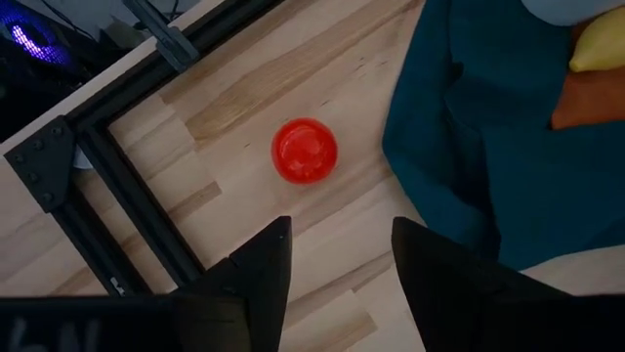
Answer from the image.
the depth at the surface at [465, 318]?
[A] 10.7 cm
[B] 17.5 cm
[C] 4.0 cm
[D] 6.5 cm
[D]
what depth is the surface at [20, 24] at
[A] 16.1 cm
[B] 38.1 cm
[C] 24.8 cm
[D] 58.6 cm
[D]
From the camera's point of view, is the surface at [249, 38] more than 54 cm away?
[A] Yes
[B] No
[B]
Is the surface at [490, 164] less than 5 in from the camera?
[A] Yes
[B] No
[B]
